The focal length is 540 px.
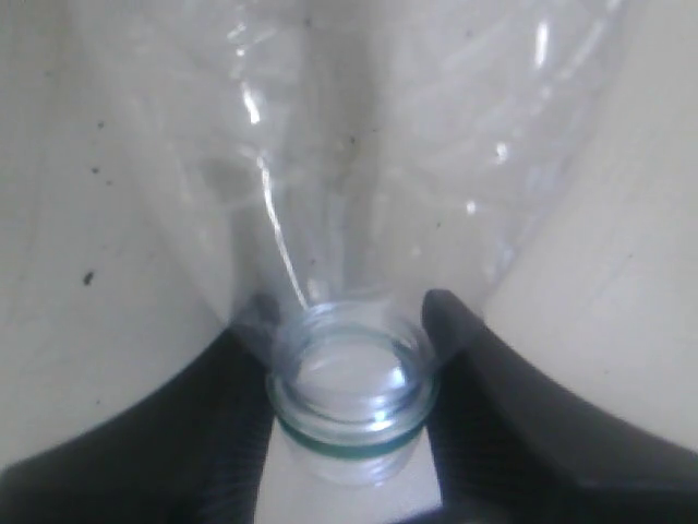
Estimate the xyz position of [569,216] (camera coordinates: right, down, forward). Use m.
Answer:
(0.054, -0.005, 0.130)

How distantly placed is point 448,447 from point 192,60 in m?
0.087

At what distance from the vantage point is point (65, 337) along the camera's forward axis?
0.113m

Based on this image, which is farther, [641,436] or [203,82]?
[203,82]

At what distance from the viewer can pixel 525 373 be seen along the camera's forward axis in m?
0.091

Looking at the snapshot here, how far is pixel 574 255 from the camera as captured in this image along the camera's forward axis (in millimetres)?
135

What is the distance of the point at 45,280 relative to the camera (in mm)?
107

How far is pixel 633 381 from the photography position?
0.524 ft

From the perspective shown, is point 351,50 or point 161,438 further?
point 351,50

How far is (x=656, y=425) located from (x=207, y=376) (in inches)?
5.92

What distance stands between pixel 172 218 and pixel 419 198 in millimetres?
52

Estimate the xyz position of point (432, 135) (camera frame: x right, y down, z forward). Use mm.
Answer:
(18, -21, 113)

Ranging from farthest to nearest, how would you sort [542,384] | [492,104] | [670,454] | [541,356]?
[541,356] > [492,104] > [542,384] > [670,454]

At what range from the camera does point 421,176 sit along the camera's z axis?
117 millimetres

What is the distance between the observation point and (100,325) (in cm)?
11.4

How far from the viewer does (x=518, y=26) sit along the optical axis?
10.8 cm

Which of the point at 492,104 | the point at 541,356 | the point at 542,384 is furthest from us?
the point at 541,356

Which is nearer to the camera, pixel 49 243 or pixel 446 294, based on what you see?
pixel 49 243

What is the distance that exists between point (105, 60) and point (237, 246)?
4.2 centimetres

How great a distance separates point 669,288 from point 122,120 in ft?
0.465

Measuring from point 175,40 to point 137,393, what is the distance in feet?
0.252

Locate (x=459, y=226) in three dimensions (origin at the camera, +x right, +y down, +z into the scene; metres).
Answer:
(0.026, -0.003, 0.124)

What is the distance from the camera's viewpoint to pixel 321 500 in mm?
151
